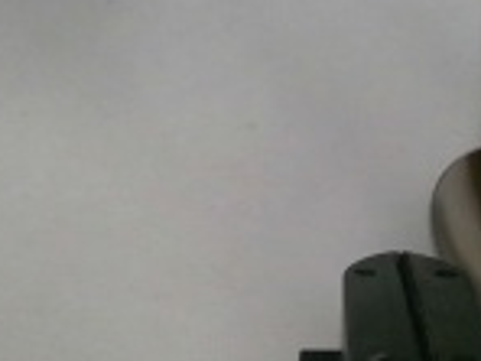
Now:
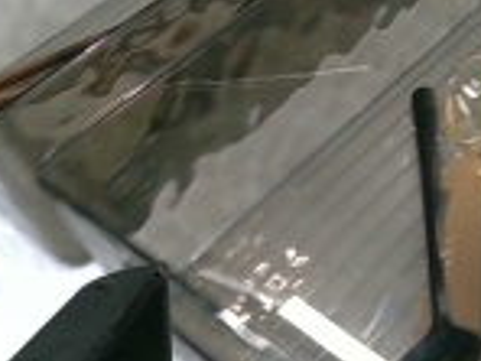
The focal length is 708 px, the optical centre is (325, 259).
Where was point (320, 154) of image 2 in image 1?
out of view
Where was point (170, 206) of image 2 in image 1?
out of view
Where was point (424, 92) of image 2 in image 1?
out of view
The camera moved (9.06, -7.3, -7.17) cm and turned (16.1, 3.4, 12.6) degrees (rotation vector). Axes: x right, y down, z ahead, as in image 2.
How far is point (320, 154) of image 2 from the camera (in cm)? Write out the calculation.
Match in image 1: out of view, so can't triangulate
Depth by eye: about 29.6 cm
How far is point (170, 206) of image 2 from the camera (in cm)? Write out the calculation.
Match in image 1: out of view, so can't triangulate
Depth by eye: about 25.0 cm
